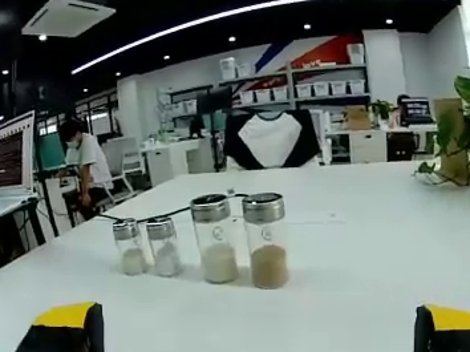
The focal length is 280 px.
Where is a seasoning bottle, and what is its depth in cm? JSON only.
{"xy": [263, 209], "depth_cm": 34.1}
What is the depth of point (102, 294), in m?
0.362
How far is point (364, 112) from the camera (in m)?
2.797
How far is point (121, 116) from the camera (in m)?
5.609
